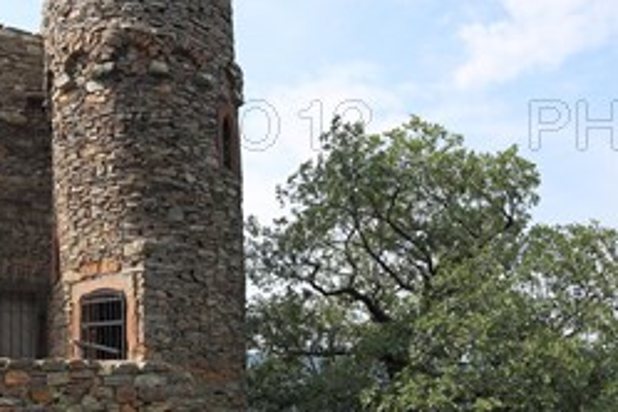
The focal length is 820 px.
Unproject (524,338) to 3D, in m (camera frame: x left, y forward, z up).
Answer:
(-3.06, 11.87, -1.89)

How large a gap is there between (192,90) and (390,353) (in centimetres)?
561

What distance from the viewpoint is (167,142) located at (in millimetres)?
12012

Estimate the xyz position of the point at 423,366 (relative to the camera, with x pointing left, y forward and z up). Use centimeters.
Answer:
(-178, 1308, -252)

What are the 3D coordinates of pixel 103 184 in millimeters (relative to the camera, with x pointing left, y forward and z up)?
(3018, 11873, 310)

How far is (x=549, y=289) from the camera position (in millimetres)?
12819

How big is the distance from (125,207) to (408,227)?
600 cm

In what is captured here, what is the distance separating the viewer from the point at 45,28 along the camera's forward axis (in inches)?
535

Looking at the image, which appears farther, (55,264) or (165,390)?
(55,264)

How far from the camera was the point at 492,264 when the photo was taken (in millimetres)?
13172

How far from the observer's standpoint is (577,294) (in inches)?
509

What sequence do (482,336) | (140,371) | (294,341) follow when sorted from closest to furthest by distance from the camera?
(140,371)
(482,336)
(294,341)

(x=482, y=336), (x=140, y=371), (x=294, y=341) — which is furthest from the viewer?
(x=294, y=341)

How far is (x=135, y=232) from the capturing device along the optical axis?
454 inches

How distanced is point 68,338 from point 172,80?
4.13 m

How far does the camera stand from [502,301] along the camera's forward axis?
39.7ft

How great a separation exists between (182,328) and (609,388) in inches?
231

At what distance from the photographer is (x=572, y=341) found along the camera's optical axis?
1182cm

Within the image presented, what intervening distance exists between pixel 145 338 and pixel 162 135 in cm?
298

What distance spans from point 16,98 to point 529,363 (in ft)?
30.1

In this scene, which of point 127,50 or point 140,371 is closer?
point 140,371

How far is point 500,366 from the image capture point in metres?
11.9
